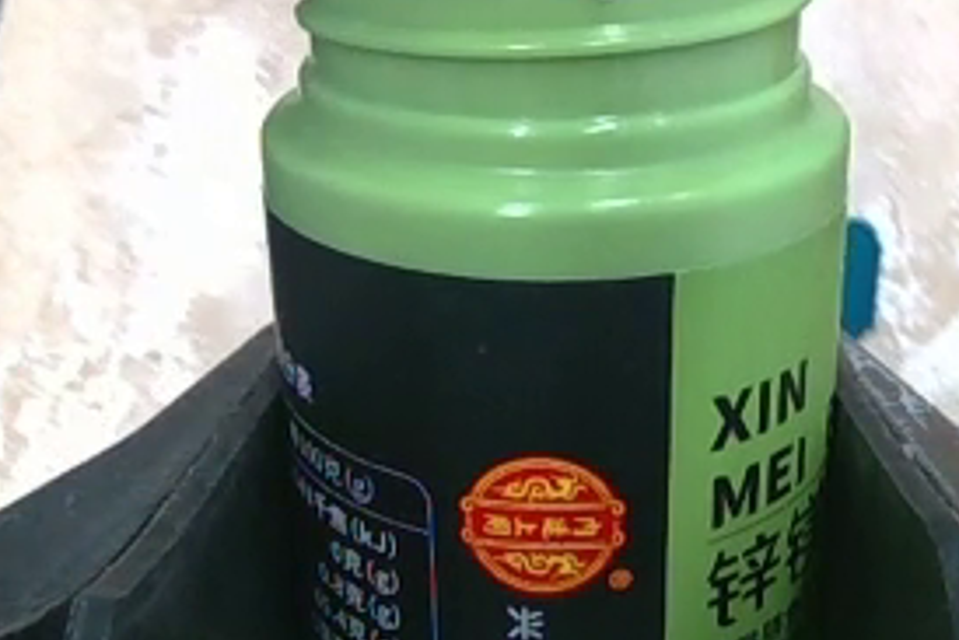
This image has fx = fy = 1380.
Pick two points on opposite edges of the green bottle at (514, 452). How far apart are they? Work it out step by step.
Real size: about 4.4 cm
Opposite edges: (292, 452), (824, 452)
Size in pixels = 824 - 292 = 532 px
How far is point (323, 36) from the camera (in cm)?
10.1
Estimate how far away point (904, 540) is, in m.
0.10
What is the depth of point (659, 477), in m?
0.10
